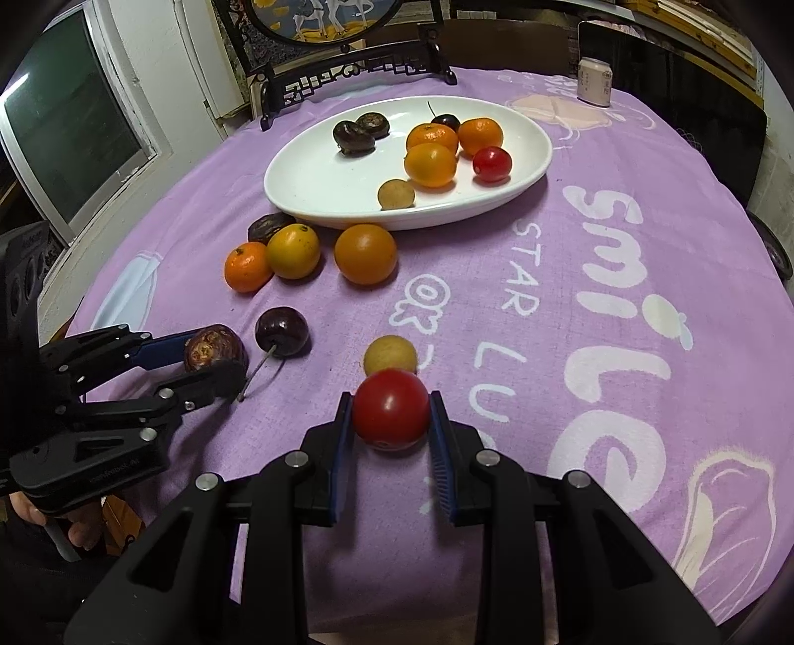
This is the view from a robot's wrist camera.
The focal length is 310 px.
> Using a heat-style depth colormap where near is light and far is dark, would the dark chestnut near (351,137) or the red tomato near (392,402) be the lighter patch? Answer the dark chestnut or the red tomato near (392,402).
The red tomato.
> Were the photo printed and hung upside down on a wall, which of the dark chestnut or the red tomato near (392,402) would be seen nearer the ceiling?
The red tomato.
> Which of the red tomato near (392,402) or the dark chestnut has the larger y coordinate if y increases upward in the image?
The dark chestnut.
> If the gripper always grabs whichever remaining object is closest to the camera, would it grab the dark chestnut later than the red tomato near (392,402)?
Yes.
